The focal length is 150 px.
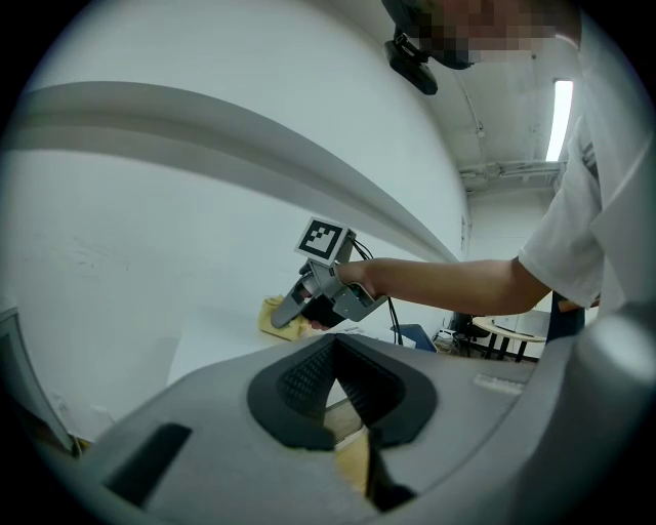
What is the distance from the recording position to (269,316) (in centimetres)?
24.2

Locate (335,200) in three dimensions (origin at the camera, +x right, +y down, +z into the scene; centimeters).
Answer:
(2.4, -28.0, 68.3)

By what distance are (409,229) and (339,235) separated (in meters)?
1.089

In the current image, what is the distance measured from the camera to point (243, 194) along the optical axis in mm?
447

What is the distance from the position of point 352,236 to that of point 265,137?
0.459m

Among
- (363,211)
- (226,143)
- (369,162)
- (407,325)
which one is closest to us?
(226,143)

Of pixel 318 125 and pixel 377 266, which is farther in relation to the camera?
pixel 318 125

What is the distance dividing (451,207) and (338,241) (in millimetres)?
2008

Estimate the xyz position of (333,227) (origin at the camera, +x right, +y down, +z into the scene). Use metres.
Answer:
(0.005, -0.049, 0.221)

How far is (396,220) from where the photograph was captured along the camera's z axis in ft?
3.250

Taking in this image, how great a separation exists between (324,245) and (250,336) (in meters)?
0.484

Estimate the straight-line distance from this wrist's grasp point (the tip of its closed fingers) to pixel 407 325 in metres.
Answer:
1.002

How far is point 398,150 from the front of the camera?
0.716 metres

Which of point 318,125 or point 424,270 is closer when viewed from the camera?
point 424,270

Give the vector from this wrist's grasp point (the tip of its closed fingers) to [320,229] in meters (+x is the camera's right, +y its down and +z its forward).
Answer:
(-0.023, -0.101, 0.115)

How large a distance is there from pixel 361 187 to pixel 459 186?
2598mm

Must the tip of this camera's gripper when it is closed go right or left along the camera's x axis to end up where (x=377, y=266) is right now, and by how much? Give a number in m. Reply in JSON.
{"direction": "right", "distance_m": 0.064}

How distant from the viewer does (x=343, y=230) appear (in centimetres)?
21.5

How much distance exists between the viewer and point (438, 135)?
4.283 feet

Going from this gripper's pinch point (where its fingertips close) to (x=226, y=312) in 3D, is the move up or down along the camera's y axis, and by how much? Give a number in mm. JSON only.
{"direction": "down", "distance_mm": 114}

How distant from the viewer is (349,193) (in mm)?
727

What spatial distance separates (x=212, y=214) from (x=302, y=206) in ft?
1.060

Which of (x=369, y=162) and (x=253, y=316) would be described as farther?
(x=369, y=162)

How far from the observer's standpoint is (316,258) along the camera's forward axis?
8.28 inches

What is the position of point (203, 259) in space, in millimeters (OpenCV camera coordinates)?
(-383, -4, 390)

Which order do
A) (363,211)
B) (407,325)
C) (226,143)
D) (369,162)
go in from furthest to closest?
(407,325) → (363,211) → (369,162) → (226,143)

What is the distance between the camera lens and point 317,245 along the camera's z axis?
21.7 centimetres
